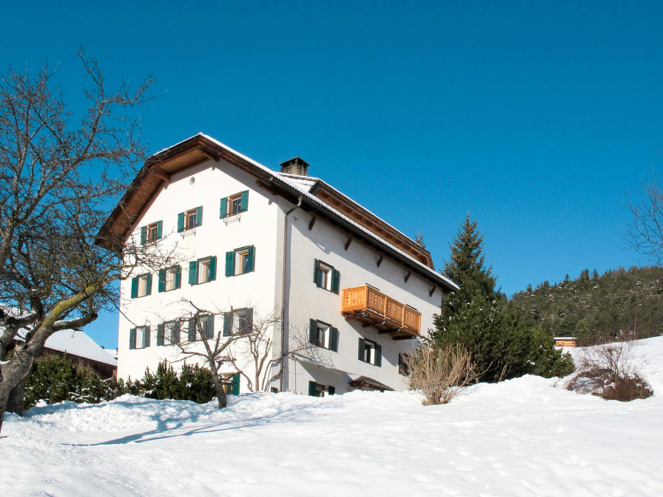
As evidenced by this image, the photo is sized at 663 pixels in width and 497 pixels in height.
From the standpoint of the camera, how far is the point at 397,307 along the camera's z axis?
30469mm

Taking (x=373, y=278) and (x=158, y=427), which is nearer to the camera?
(x=158, y=427)

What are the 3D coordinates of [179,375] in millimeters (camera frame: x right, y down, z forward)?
(-5109, 4263, 24453)

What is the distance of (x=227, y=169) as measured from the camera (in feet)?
94.9

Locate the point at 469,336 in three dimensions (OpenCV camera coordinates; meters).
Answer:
(4.56, 2.92, 24.09)

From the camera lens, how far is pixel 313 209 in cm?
2786

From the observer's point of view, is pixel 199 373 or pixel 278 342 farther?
pixel 278 342

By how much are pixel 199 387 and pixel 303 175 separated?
15.3m

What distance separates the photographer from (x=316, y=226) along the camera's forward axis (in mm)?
28422

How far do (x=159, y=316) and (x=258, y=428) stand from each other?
51.4 ft

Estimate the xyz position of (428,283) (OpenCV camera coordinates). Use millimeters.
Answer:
(4717, 1688, 35562)

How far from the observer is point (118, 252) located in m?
14.8

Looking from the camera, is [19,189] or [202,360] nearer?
[19,189]

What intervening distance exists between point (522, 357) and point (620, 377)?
18.9 ft

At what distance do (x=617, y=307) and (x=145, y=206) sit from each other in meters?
33.4

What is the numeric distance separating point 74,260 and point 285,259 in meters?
13.2

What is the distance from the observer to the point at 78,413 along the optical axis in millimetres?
15750

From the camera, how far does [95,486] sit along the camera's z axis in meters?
7.94

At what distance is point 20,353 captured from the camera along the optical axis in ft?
44.2

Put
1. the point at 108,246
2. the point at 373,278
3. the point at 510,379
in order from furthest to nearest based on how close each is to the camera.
the point at 373,278, the point at 510,379, the point at 108,246

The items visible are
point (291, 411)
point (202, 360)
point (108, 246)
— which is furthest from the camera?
point (202, 360)

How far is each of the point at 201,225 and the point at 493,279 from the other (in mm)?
17779

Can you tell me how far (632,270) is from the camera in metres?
45.6
